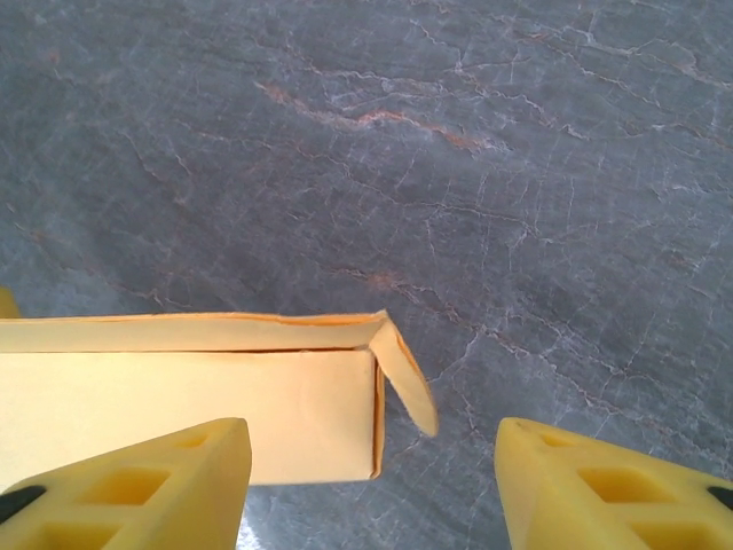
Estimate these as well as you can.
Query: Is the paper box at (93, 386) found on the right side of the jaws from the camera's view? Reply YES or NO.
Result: NO.
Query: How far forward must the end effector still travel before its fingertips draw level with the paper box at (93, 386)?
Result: 0.045 meters.
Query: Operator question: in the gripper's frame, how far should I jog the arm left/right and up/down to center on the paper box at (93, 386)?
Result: Left: 0.091 meters, then down: 0.024 meters.
